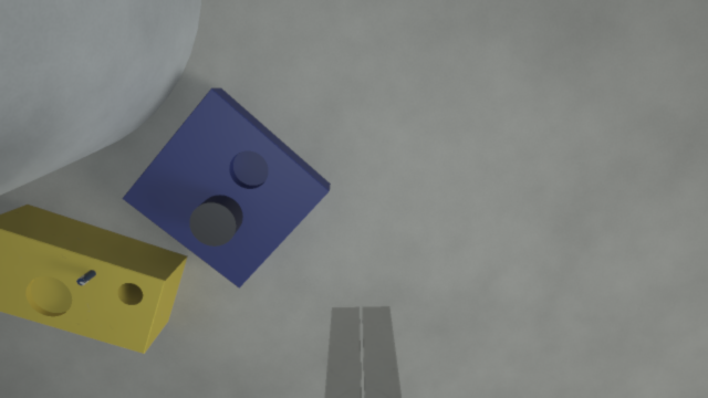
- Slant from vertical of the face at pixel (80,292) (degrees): 90°
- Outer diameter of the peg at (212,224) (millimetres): 24 millimeters
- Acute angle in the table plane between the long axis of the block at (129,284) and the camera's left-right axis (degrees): 21°
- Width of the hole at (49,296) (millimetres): 24 millimeters
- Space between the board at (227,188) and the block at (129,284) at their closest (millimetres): 14 millimeters
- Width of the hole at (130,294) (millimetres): 14 millimeters
